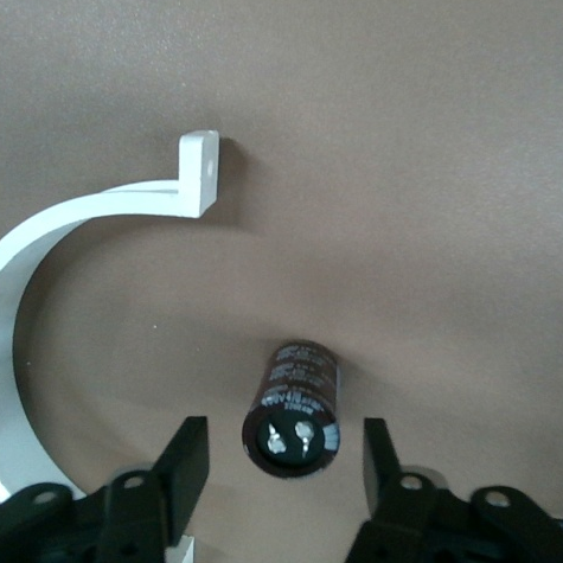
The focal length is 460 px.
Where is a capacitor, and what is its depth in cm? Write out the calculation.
Position in the image: (292, 437)
Edge pixels: (250, 408), (336, 408)
Size in the image = 336 − 250 = 86 px
True size ≈ 2.4 cm
Depth = focal length × true size / size in the image = 460 × 2.4 / 86 = 12.8 cm
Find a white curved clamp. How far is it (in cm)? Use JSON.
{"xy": [5, 449], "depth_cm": 17.6}
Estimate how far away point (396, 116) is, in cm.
15.3
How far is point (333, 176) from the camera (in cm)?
15.9
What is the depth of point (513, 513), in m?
0.101
